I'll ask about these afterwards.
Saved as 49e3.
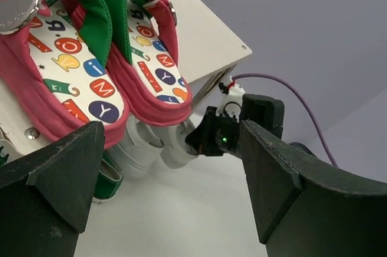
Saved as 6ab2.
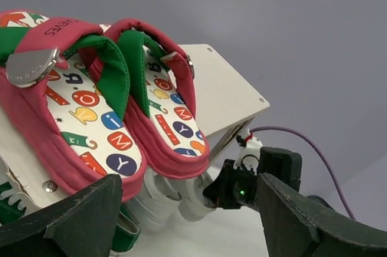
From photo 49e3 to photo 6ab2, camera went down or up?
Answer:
up
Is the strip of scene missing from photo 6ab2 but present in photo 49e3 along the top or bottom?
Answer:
bottom
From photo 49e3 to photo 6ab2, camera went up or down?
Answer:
up
